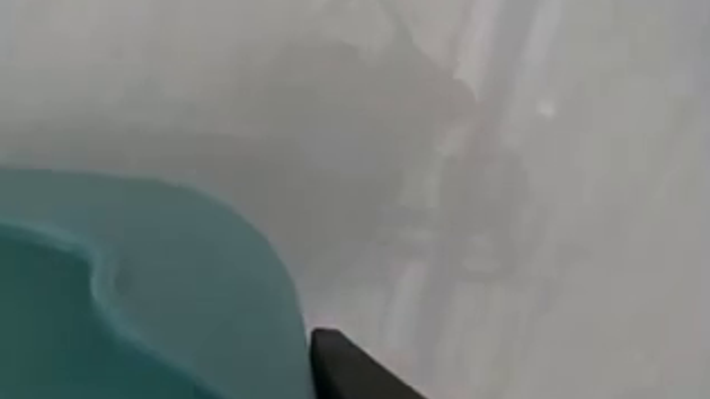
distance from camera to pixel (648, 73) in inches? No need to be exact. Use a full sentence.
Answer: The distance from the camera to pixel (648, 73) is 7 inches.
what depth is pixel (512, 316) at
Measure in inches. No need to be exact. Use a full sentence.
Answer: The z-distance from the camera to pixel (512, 316) is 7 inches.
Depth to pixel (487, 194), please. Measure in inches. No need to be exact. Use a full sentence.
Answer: Pixel (487, 194) has a depth from the camera of 7 inches.
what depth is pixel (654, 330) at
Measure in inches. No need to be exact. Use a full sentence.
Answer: Relative to the camera, pixel (654, 330) sits at a depth of 7 inches.
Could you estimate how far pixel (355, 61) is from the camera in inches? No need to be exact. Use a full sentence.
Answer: The camera sees pixel (355, 61) at a depth of 7 inches.
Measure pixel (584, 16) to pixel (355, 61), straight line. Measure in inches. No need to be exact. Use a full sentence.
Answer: Pixel (355, 61) lies at a distance from pixel (584, 16) of about 2 inches.
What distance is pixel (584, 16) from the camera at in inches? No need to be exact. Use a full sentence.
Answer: In this image, the depth of pixel (584, 16) is roughly 7 inches.
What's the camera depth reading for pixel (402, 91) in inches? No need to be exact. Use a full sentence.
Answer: The distance from the camera to pixel (402, 91) comes out to 7 inches.
